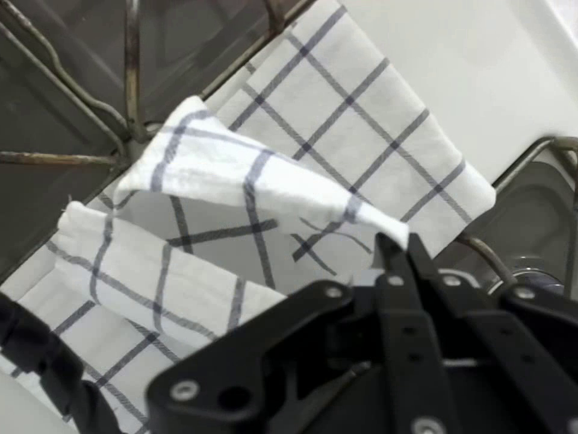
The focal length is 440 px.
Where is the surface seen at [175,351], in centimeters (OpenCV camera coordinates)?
(-6.8, 8.2, 27.2)

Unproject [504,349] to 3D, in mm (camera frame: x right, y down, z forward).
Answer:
(44, 27, 89)

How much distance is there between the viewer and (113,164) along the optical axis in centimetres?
27.1

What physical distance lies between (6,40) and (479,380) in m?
0.306

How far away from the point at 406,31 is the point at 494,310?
9.42 inches

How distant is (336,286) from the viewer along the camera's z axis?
0.125 meters

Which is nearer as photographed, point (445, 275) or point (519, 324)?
point (519, 324)

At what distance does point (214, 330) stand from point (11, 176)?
15.9 cm

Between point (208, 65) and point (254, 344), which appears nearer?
point (254, 344)

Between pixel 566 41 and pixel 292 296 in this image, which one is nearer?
pixel 292 296

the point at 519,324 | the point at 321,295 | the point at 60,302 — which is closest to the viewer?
the point at 519,324

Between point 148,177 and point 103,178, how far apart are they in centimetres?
11.2

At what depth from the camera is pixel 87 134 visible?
279mm

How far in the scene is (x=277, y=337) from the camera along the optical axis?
10.1 cm

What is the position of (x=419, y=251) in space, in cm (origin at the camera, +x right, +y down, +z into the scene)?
(4.5, 1.2, 15.0)

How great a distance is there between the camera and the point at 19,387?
0.274 meters

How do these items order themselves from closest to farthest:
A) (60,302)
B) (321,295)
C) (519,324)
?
1. (519,324)
2. (321,295)
3. (60,302)

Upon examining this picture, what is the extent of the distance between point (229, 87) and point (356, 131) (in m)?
0.086

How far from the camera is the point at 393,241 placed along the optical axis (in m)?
0.158

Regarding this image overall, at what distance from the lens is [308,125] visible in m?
0.285

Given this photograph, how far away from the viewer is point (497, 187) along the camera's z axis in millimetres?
311

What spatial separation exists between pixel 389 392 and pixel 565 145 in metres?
0.306

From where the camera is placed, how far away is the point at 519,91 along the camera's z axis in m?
0.304
